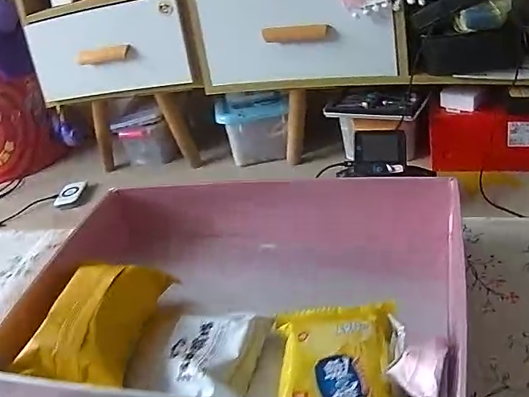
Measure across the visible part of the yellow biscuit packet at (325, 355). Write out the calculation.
Real span ≈ 5.1 cm
Opposite edges: (285, 355), (388, 355)
Apparent span = 388 - 285 = 103 px
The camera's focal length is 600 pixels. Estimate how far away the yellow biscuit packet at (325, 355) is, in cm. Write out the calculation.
Distance from the camera = focal length · real span / apparent span = 600 · 5.1 / 103 = 29.7 cm
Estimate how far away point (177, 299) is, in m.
0.385
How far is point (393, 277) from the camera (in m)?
0.375
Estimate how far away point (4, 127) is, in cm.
132.4
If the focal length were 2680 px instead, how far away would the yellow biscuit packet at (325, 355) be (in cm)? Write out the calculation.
Distance from the camera = focal length · real span / apparent span = 2680 · 5.1 / 103 = 132.7 cm
